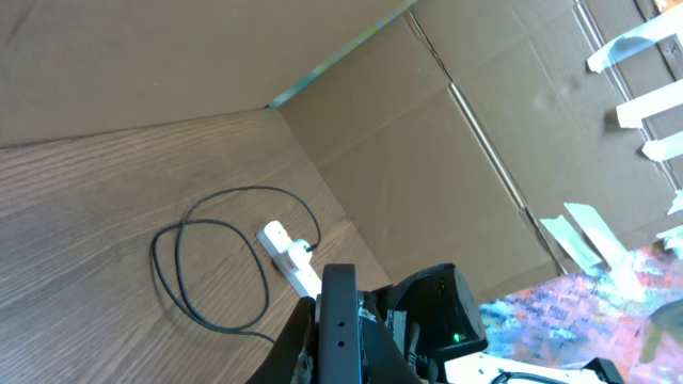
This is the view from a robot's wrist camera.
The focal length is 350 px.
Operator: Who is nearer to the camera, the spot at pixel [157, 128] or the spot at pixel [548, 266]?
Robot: Of the spot at pixel [157, 128] and the spot at pixel [548, 266], the shallower in depth is the spot at pixel [157, 128].
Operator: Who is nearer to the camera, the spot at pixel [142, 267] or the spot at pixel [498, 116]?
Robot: Of the spot at pixel [142, 267] and the spot at pixel [498, 116], the shallower in depth is the spot at pixel [142, 267].
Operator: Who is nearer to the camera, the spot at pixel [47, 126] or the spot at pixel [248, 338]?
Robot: Of the spot at pixel [47, 126] and the spot at pixel [248, 338], the shallower in depth is the spot at pixel [47, 126].
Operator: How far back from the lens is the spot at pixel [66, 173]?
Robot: The spot at pixel [66, 173] appears at a camera distance of 17.2 in.
